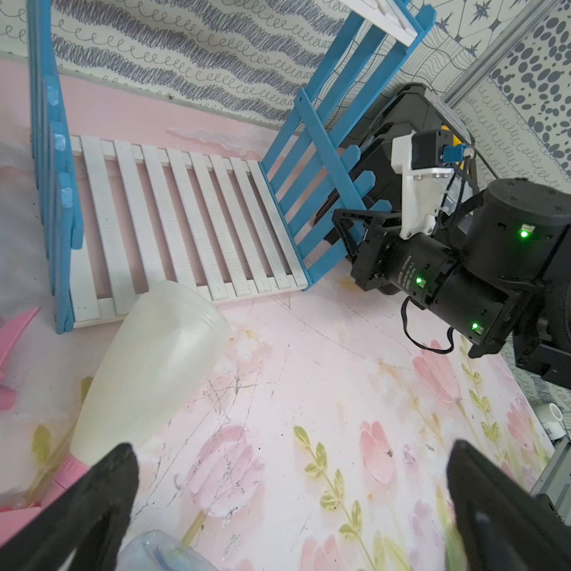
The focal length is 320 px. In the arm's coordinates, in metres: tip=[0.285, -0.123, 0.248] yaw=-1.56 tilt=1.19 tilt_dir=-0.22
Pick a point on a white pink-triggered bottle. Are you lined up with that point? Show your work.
White pink-triggered bottle: pixel (158, 357)
Where the gripper would land if it went straight down: (151, 513)
Error right in the picture ≈ -0.031 m (as if seen from straight overhead; perspective puts the point's pixel right of the landing spot)
Error up in the picture ≈ 0.084 m
Picture right, in the arm's axes = (cos(yaw), sin(yaw)) = (cos(-1.56), sin(-1.56)) = (0.011, -1.000)
Picture up, in the arm's axes = (-sin(yaw), cos(yaw)) = (1.000, 0.011)
Move = error right * picture right + error up * picture up = -0.031 * (0.011, -1.000) + 0.084 * (1.000, 0.011) = (0.084, 0.032) m
New position = tip + move = (0.285, -0.123) + (0.084, 0.032) = (0.369, -0.091) m
Distance to move = sqrt(0.084^2 + 0.032^2) = 0.090 m
Lined up (within 0.02 m)? 0.090 >= 0.02, so no
